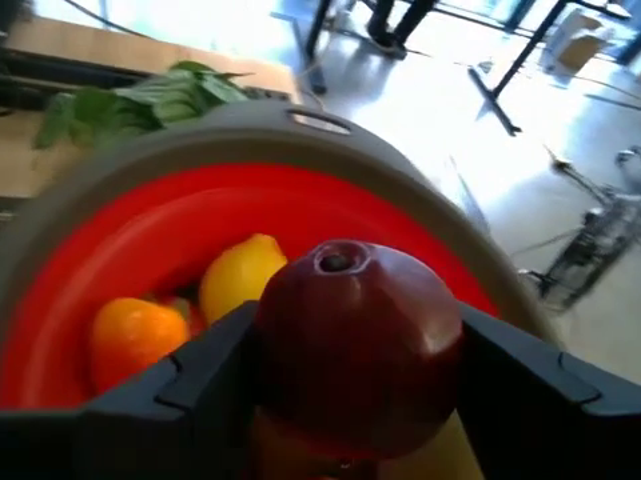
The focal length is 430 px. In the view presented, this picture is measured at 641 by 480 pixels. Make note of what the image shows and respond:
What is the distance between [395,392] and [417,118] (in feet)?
8.23

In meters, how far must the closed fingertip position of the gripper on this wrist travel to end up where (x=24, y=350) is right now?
0.10

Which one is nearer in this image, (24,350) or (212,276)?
(24,350)

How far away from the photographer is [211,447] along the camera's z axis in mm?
67

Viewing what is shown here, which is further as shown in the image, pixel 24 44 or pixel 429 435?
pixel 24 44

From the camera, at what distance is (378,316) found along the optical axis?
0.08 m

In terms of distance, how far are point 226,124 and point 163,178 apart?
3.5cm

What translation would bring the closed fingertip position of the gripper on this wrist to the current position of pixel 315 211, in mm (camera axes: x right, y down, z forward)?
(-12, -32, 98)

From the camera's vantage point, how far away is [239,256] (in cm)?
19.2

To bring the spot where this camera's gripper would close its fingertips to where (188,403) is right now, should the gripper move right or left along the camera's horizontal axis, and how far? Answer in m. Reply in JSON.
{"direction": "left", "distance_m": 0.027}

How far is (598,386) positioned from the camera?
0.06 m

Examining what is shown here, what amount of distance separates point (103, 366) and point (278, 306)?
0.09 m

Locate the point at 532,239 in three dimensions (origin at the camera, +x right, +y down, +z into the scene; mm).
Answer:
(995, -4, 2048)

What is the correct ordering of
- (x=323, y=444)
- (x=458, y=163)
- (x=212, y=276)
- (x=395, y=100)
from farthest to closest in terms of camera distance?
(x=395, y=100), (x=458, y=163), (x=212, y=276), (x=323, y=444)

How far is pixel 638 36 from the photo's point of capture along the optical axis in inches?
157.89

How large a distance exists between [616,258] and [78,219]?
182.0 cm

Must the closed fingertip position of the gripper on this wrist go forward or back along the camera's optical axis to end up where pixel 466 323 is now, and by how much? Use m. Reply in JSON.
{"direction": "back", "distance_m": 0.019}

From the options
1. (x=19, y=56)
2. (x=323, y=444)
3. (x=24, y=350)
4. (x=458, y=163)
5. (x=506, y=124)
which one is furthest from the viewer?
(x=506, y=124)

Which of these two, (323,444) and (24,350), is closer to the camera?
(323,444)

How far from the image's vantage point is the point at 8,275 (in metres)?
0.12

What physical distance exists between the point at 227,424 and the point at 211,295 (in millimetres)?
114

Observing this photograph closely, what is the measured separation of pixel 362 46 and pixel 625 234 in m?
1.94

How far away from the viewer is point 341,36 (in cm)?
274.4

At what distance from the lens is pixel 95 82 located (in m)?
0.48

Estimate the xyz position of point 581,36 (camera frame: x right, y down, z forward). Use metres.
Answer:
(2.095, -1.637, 3.482)

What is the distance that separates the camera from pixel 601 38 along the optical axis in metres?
3.52

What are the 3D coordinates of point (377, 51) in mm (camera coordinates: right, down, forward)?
(363, -1212, 2784)
